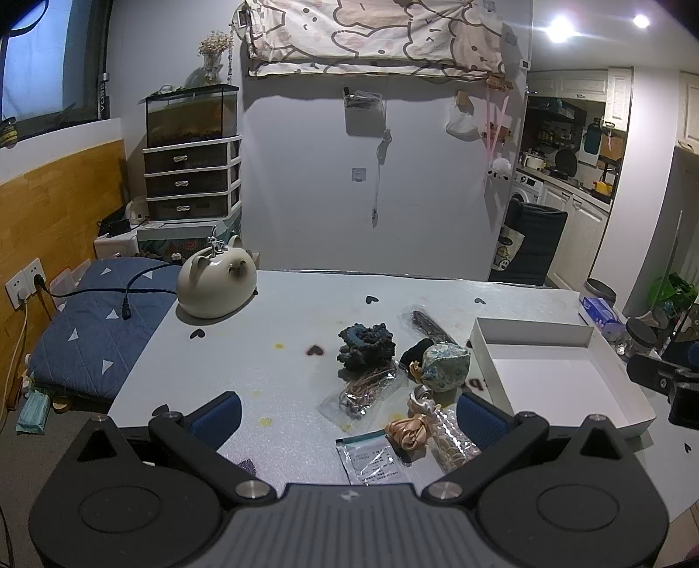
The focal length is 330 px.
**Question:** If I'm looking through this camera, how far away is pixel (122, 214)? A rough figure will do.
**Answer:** 105 cm.

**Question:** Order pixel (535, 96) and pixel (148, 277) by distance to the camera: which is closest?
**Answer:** Pixel (148, 277).

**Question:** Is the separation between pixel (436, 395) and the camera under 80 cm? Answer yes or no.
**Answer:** Yes.

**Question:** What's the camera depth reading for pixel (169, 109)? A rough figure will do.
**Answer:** 83 cm.

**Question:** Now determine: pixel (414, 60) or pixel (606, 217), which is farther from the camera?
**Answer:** Pixel (606, 217).

